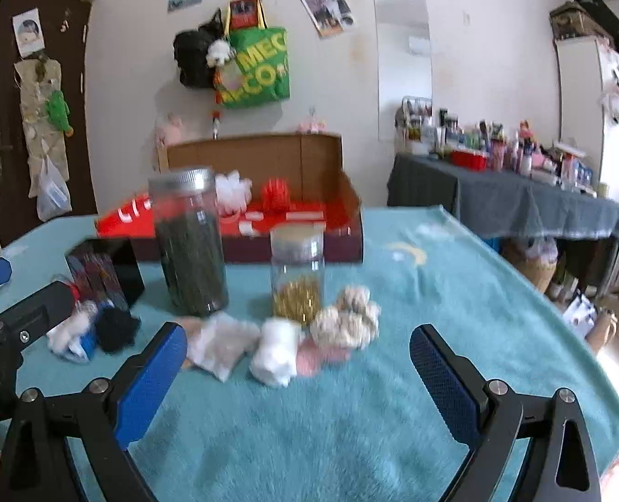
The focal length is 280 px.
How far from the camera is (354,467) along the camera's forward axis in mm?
115

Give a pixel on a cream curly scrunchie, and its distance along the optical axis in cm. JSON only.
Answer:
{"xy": [346, 319], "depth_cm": 19.2}

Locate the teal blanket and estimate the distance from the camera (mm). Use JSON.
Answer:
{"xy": [322, 458], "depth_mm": 122}

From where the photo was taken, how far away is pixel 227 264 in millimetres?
327

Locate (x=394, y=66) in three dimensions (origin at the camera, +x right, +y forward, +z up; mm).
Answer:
(433, 1151, 915)

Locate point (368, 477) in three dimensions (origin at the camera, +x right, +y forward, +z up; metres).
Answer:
(0.032, 0.109, -0.117)

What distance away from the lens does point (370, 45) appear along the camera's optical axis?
43.61 inches

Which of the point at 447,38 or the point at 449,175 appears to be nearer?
the point at 449,175

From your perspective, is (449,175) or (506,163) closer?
(449,175)

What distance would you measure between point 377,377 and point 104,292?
0.848 feet

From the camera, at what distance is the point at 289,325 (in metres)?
0.20

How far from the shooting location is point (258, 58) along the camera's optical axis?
0.98 metres

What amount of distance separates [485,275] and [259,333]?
26.6cm

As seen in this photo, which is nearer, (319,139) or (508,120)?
(319,139)

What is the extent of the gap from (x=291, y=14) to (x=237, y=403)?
1.55 metres

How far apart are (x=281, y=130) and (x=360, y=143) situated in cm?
39.9

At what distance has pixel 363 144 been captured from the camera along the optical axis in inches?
52.21

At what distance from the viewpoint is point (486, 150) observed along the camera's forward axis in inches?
44.77

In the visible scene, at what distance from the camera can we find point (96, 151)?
4.336 ft
